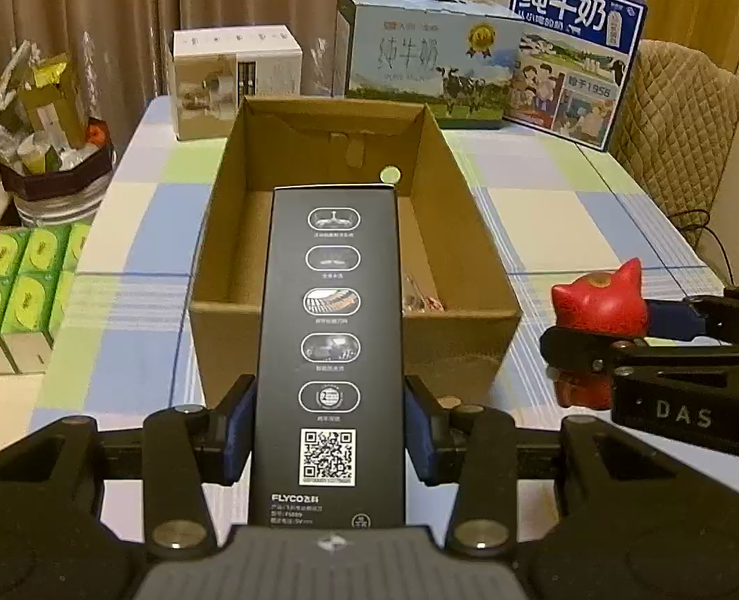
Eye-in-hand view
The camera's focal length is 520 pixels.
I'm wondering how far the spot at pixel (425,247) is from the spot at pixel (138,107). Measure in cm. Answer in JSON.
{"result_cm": 143.5}
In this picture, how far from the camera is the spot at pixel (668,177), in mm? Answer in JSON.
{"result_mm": 989}
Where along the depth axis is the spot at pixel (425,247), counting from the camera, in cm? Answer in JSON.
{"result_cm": 56.5}
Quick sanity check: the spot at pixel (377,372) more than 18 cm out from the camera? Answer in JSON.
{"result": false}
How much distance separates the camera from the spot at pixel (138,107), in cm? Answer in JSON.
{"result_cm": 155.4}
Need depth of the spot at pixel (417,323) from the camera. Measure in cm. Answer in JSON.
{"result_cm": 31.5}
